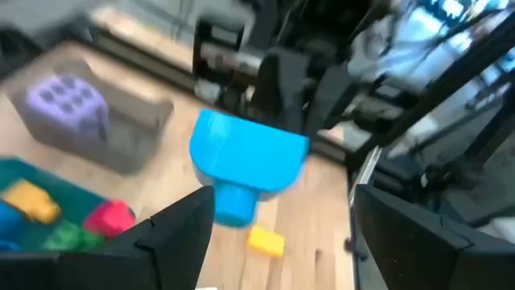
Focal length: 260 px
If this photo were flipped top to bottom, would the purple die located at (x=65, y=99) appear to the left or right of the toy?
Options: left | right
left
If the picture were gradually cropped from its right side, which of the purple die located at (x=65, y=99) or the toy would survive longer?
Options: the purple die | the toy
the purple die
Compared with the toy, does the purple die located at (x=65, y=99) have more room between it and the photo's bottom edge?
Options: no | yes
yes
